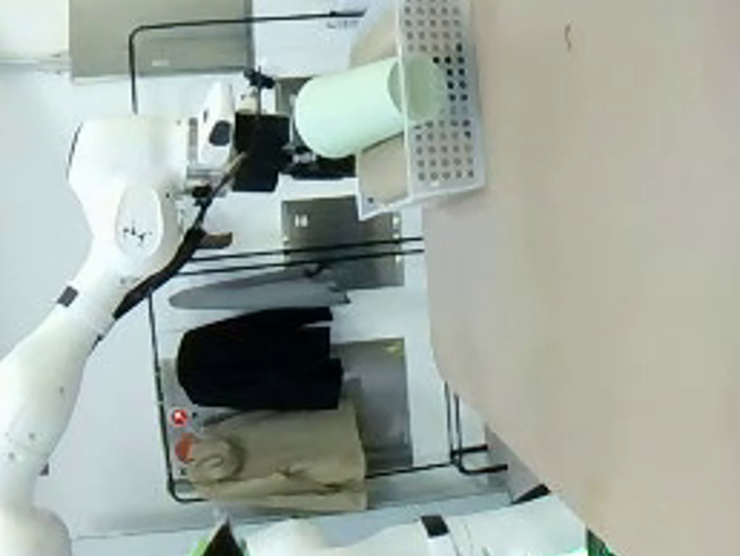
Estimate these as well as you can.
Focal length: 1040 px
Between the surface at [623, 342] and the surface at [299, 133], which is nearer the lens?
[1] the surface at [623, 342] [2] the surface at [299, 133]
1

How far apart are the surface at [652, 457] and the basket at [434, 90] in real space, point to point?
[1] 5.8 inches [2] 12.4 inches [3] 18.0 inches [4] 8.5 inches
3

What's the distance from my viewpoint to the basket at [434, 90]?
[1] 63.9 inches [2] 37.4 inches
2

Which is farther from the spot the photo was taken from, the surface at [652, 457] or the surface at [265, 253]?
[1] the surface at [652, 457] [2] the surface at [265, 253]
2

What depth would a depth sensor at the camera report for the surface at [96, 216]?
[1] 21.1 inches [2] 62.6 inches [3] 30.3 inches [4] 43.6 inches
4

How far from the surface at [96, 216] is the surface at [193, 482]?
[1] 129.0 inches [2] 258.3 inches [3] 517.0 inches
1

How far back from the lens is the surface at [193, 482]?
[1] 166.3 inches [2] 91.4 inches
1

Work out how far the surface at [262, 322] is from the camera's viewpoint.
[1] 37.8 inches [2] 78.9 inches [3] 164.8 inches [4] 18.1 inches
3

